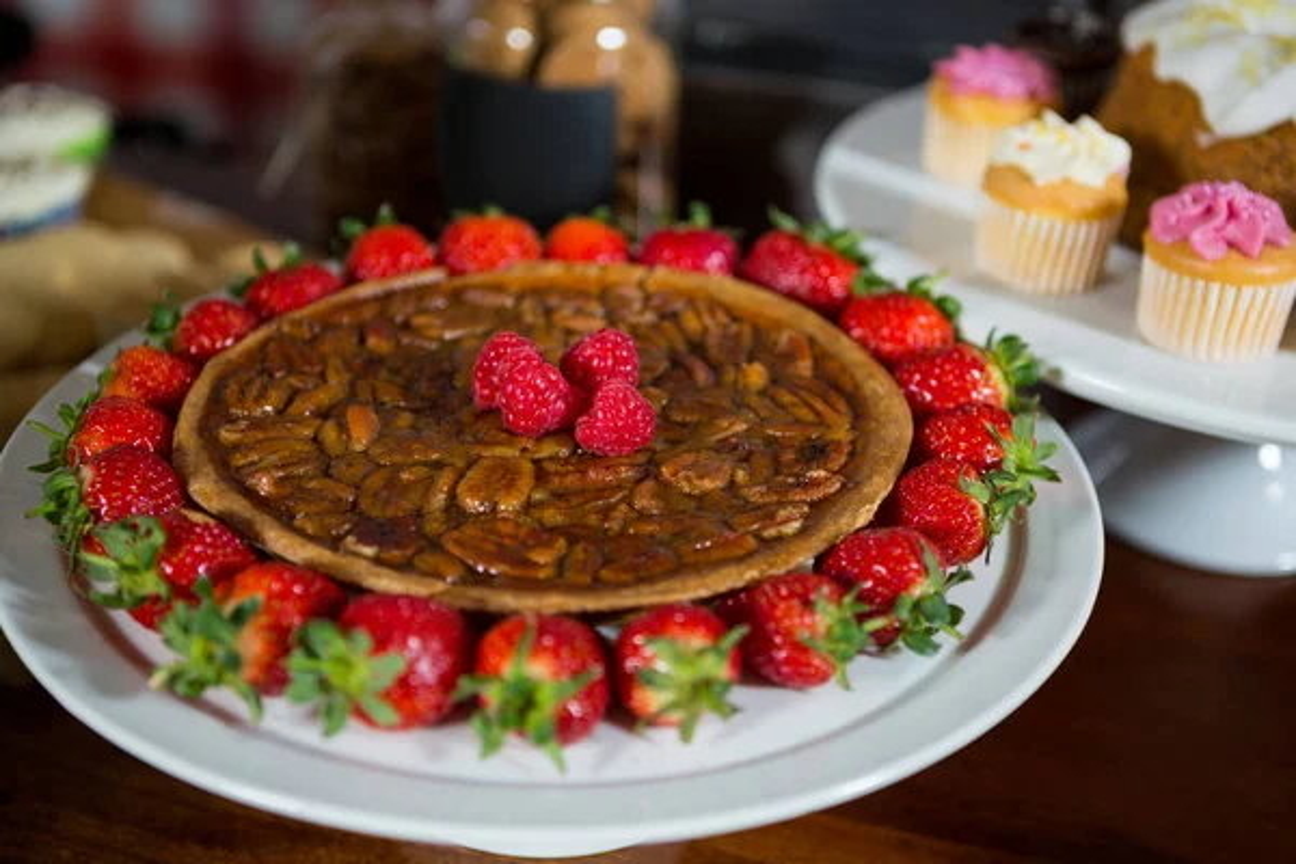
Query: What's the actual width across the pink frosted cupcake at (1217, 273)? [inches]
Result: 2.5
Query: Planning a pinch grasp: is the red strawberry at (243, 631) narrower than the 2 in finger gap? Answer yes or no.
Result: Yes
Query: How far is the pink frosted cupcake at (1217, 273) from the cupcake paper liner at (1042, 249)? [inches]
Result: 3.1
Query: What's the physical length of the red strawberry at (243, 631)? [inches]
Result: 2.3
